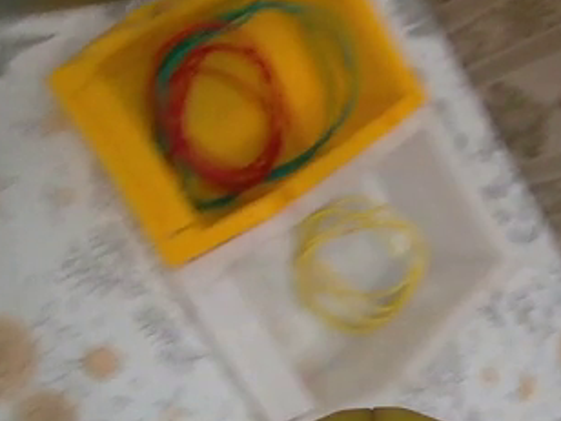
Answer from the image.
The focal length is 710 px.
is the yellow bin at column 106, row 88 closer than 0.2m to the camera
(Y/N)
N
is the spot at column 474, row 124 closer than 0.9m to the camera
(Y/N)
Y
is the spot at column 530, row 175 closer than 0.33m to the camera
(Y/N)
N
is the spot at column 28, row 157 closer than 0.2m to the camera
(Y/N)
N
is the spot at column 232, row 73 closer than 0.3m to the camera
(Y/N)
N
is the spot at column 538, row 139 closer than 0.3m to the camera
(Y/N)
N
